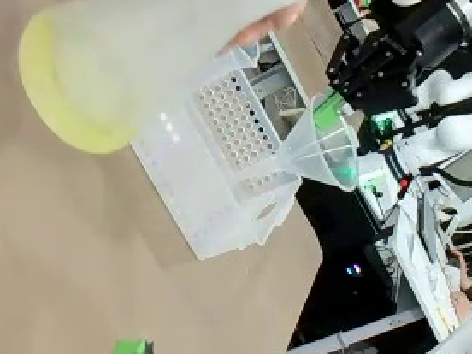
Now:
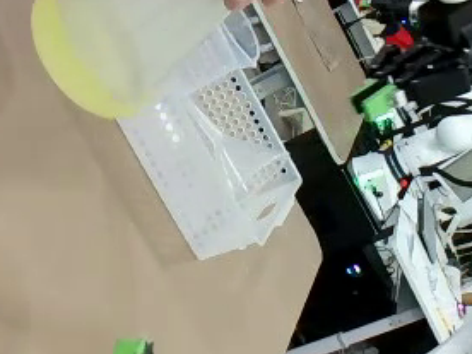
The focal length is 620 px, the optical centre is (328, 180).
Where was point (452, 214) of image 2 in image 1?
[452, 214]
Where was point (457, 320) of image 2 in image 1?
[457, 320]
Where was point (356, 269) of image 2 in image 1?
[356, 269]
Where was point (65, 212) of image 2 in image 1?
[66, 213]
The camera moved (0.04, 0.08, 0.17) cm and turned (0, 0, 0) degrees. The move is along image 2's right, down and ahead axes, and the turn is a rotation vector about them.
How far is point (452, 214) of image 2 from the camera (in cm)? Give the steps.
Match in image 1: (452, 214)
Lens distortion: small
Corrected for the turn = (452, 214) rotated by (0, 0, 0) degrees = (452, 214)
Disparity in x = 452 - 452 = 0 px, too small to triangulate
Estimated depth ≈ 281.8 cm
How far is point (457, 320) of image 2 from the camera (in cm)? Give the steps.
Match in image 1: (457, 320)
Lens distortion: small
Corrected for the turn = (457, 320) rotated by (0, 0, 0) degrees = (457, 320)
Disparity in x = 457 - 457 = 0 px, too small to triangulate
Estimated depth ≈ 226.9 cm
